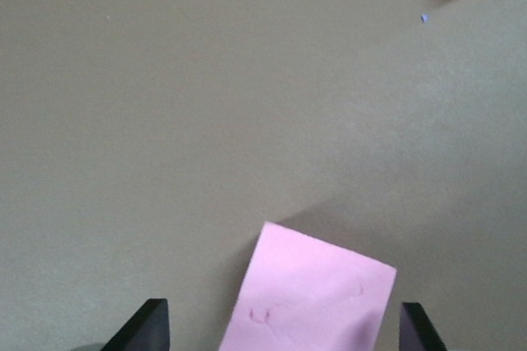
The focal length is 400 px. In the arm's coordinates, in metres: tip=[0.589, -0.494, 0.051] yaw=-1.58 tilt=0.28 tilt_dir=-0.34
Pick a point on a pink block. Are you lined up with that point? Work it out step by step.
Pink block: pixel (302, 329)
Where the gripper would land: (284, 322)
Gap right in the picture: about 0.007 m
Gap up in the picture: about -0.002 m
Picture right, in the arm's axes = (cos(yaw), sin(yaw)) = (cos(-1.58), sin(-1.58)) = (-0.009, -1.000)
Picture up, in the arm's axes = (-sin(yaw), cos(yaw)) = (1.000, -0.009)
Move = gap right * picture right + gap up * picture up = 0.007 * (-0.009, -1.000) + (-0.002) * (1.000, -0.009) = (-0.002, -0.007) m
Target = tip + move = (0.589, -0.494) + (-0.002, -0.007) = (0.587, -0.501) m
Distance to move = sqrt((-0.002)^2 + (-0.007)^2) = 0.007 m
Lined up (within 0.02 m)? 0.007 < 0.02, so yes
